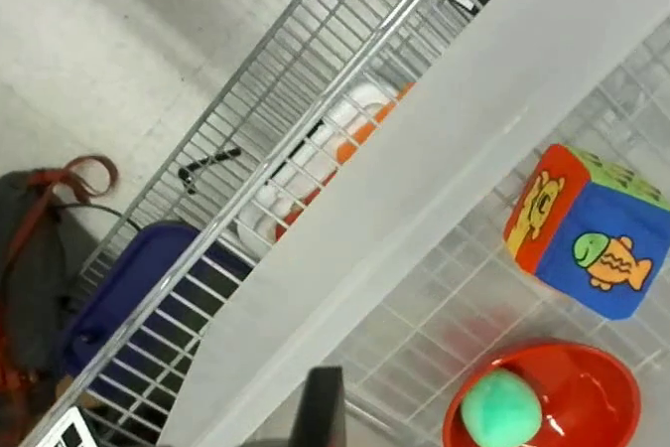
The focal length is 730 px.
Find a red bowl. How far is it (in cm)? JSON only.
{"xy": [589, 413], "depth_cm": 63.9}
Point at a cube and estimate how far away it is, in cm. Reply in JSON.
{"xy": [606, 239], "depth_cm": 46.4}
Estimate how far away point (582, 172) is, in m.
0.464
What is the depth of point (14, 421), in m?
1.089
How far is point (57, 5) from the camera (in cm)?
109.7
